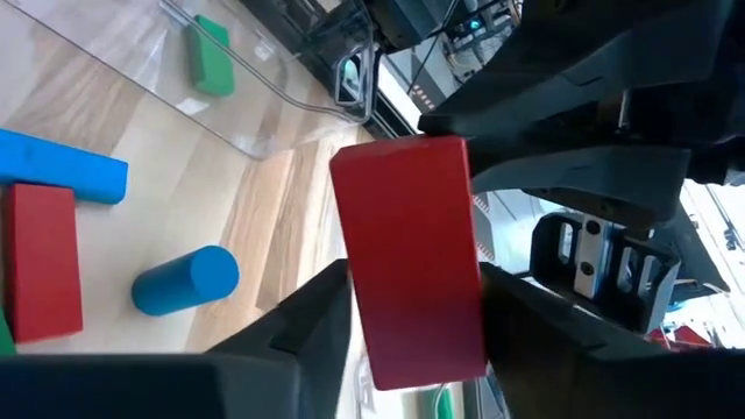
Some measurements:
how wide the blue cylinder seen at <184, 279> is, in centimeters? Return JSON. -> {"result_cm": 2.7}
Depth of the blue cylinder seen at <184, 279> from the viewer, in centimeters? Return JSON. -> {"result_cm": 19.3}
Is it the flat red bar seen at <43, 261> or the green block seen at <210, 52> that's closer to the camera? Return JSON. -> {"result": "flat red bar"}
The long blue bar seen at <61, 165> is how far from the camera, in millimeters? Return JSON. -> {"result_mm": 196}
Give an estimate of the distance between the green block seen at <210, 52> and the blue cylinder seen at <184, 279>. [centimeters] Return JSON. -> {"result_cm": 18.3}
